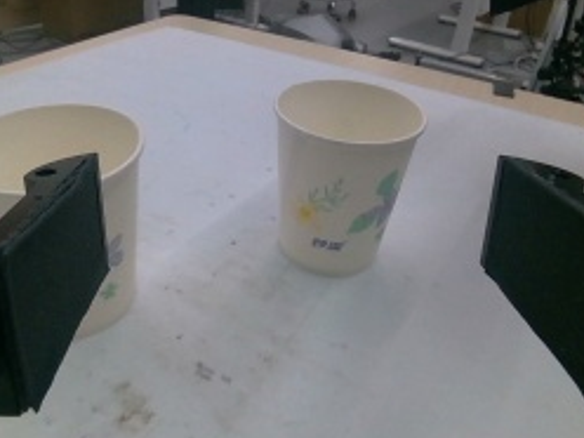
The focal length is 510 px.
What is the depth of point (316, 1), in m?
3.258
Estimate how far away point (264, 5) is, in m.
3.117
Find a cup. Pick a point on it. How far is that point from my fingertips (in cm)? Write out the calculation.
Where the fingertips would meet: pixel (297, 206), depth ≈ 11.2 cm
Cup: pixel (352, 125), depth ≈ 26.5 cm
Forward = object depth − fingertip depth = 26.5 − 11.2 = 15.3 cm
Right of the fingertips ≈ 4.3 cm
Down from the fingertips ≈ -3.3 cm
Straight-line distance = √(forward² + right² + down²) = √(15.3² + 4.3² + (-3.3)²) = 16.2 cm
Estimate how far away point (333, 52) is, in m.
0.608
